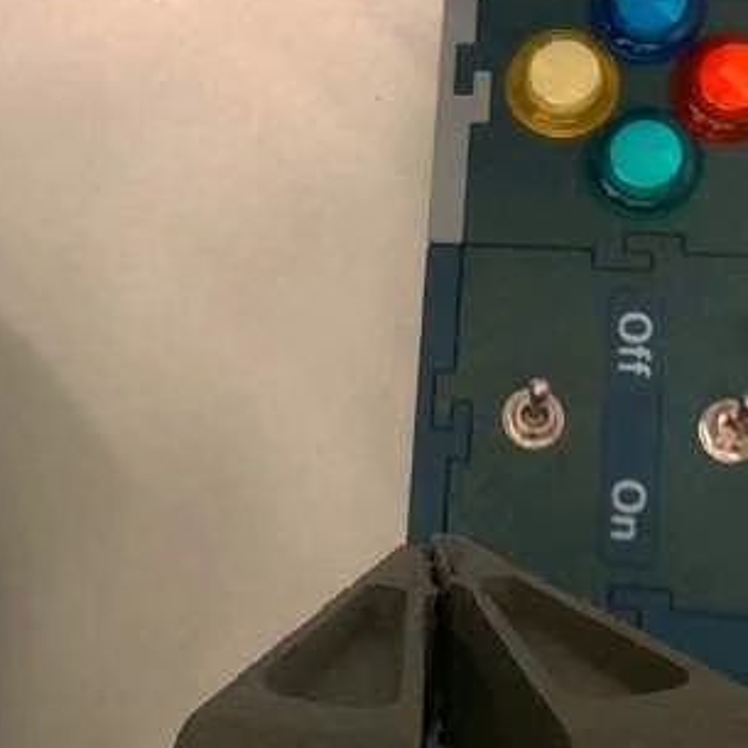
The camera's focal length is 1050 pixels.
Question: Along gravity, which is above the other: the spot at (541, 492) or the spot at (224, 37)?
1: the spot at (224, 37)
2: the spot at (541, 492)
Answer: 2

